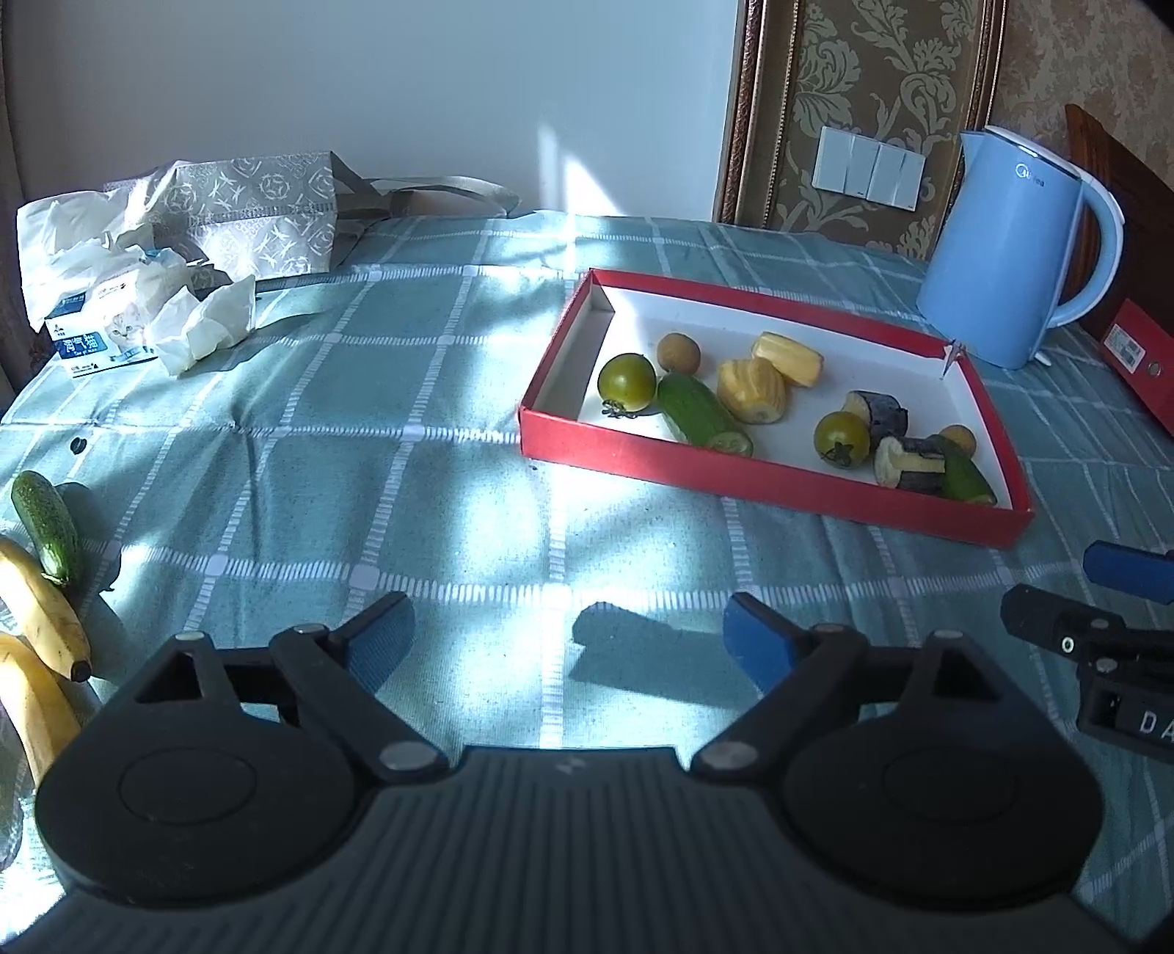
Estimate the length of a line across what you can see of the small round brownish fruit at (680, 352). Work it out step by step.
Real size ~ 3.0 cm
Endpoints: (657, 350), (701, 355)
Size in pixels = sqrt((701 - 657)**2 + (355 - 350)**2) = 44 px
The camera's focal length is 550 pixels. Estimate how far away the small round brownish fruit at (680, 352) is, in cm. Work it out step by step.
Distance from the camera = focal length * real size / size in pixels = 550 * 3.0 / 44 = 37.5 cm
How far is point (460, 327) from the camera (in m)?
0.404
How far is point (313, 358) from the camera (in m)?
0.367
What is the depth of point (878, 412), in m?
0.296
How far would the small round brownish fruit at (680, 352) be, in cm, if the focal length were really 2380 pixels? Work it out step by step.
Distance from the camera = focal length * real size / size in pixels = 2380 * 3.0 / 44 = 162.3 cm
